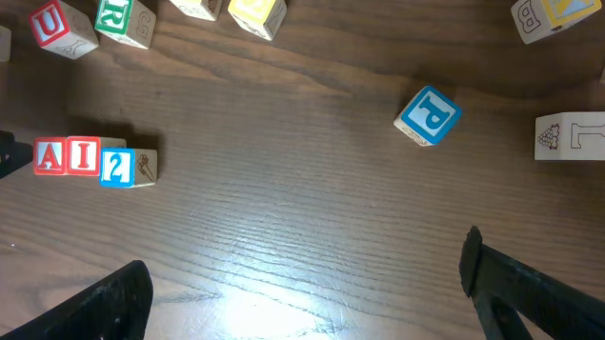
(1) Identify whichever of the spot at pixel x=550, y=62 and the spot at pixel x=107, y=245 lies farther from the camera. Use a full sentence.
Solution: Between the spot at pixel x=550, y=62 and the spot at pixel x=107, y=245, the one lying at greater depth is the spot at pixel x=107, y=245.
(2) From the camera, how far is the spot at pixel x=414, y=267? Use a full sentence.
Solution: In camera coordinates, the spot at pixel x=414, y=267 has a depth of 9.4 inches.
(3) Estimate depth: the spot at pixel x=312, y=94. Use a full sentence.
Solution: The distance between the lens and the spot at pixel x=312, y=94 is 9.6 inches.
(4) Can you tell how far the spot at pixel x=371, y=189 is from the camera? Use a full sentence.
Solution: The distance from the camera to the spot at pixel x=371, y=189 comes out to 9.5 inches.
